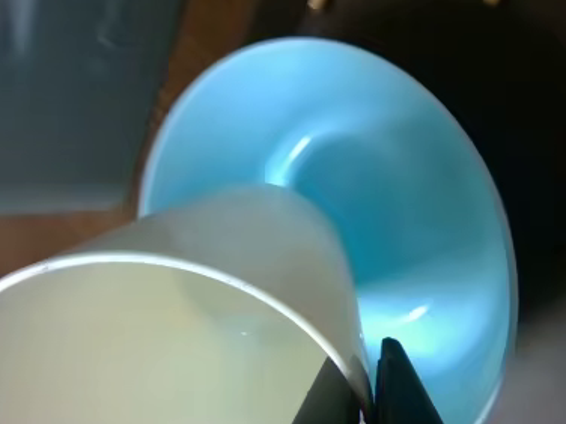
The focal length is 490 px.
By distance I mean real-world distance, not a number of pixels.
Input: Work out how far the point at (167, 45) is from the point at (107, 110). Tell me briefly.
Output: Somewhere around 3.8 centimetres.
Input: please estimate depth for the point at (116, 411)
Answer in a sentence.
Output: The point at (116, 411) sits about 12.8 centimetres away.
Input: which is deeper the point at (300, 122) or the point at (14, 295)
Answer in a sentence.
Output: The point at (300, 122), it's more distant.
